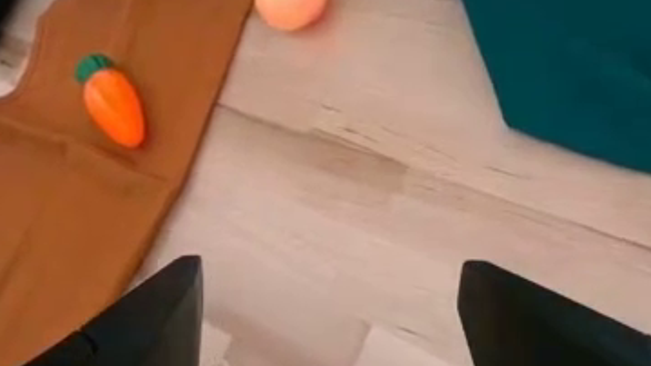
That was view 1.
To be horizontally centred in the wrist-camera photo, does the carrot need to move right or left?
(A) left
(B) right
B
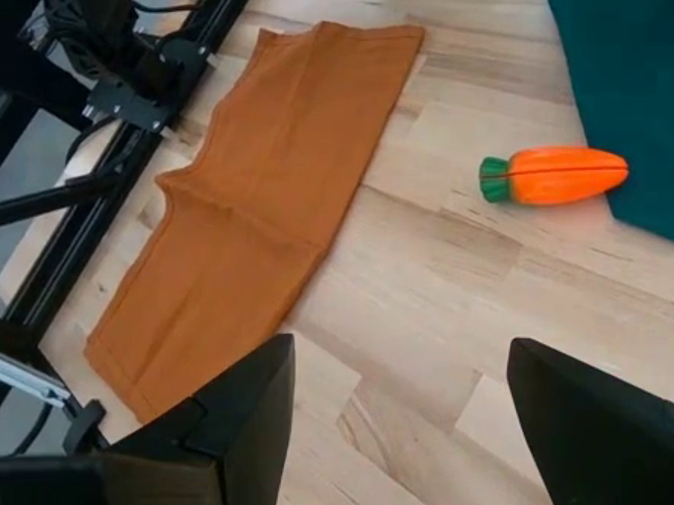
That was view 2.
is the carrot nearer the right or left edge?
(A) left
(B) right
B
